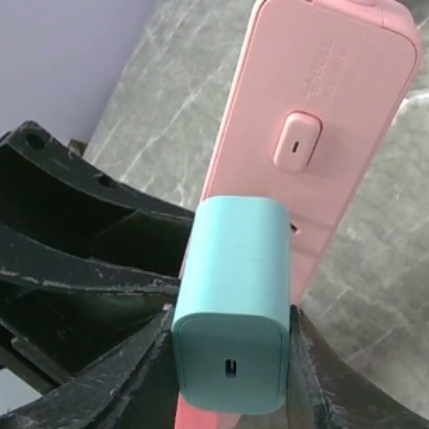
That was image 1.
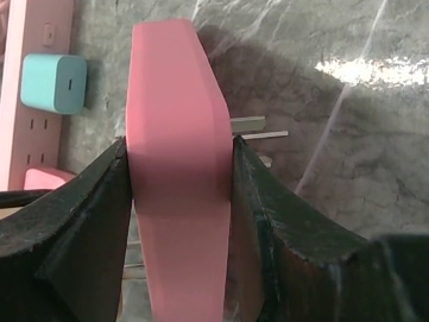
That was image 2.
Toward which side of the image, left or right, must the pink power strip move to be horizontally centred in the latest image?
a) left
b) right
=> b
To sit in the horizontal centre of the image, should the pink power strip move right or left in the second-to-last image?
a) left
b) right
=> a
